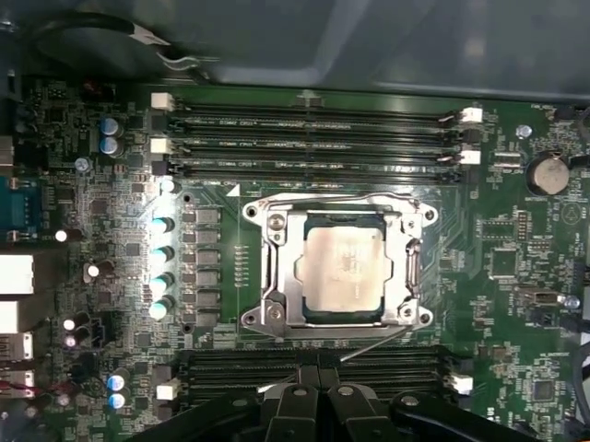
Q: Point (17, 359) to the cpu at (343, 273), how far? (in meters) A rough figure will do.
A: 0.16 m
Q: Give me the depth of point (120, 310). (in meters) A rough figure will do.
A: 0.19 m
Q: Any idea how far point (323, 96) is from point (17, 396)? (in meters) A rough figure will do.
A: 0.21 m
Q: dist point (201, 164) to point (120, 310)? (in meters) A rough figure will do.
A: 0.09 m
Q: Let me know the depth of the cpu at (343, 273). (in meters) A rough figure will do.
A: 0.19 m
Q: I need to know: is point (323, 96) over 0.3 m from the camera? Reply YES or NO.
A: NO
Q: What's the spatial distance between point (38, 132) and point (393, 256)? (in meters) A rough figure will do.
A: 0.19 m
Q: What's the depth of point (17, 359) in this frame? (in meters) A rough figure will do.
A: 0.17 m
